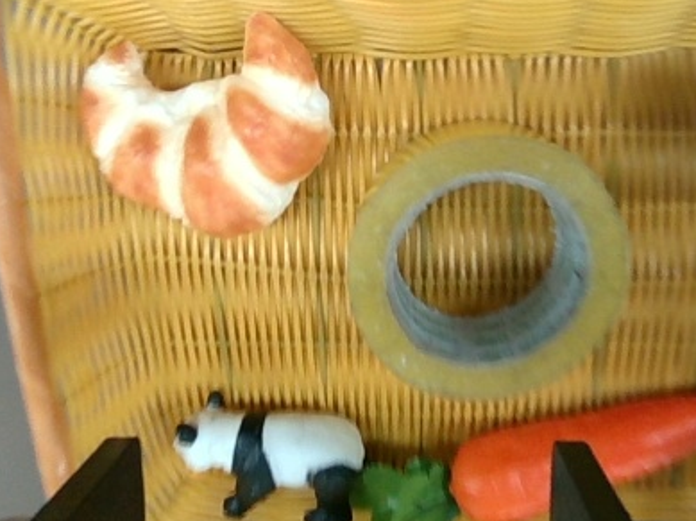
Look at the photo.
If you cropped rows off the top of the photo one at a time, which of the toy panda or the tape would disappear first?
the tape
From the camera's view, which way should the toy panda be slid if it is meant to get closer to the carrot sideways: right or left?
right
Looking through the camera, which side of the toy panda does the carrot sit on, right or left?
right
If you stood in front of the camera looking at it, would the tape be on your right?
no
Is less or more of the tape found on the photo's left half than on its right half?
less
